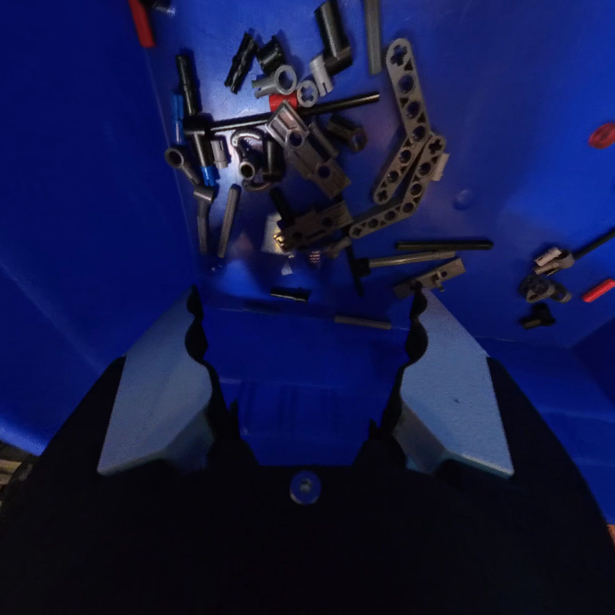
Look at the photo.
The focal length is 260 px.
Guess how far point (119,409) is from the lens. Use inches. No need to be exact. Depth: 3 in.
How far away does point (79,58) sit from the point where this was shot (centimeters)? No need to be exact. Looks like 7 cm.
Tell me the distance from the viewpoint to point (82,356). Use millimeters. 80 mm.
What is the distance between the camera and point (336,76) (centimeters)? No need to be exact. Approximately 9 cm.
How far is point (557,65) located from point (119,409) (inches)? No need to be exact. About 7 in.
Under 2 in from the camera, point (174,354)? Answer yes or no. No.
